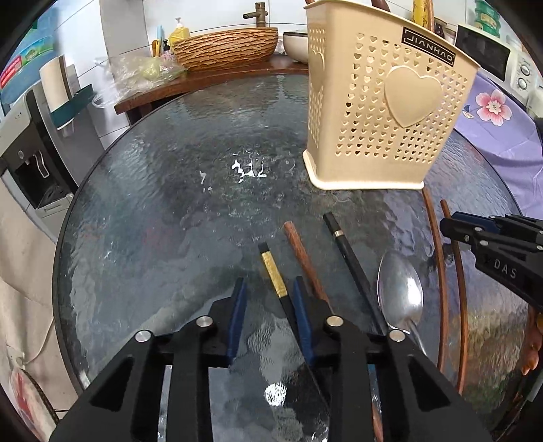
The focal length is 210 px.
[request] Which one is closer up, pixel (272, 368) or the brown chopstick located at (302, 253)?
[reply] pixel (272, 368)
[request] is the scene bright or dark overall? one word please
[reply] bright
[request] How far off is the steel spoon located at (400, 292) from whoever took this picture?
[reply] 11.2cm
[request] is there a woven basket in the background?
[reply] yes, there's a woven basket at the back.
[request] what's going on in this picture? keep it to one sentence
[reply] black robot grippers are reaching over a dark round table where some chopsticks and a spoon lie near a cream-colored perforated holder with a heart on it.
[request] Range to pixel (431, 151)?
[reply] 14.2cm
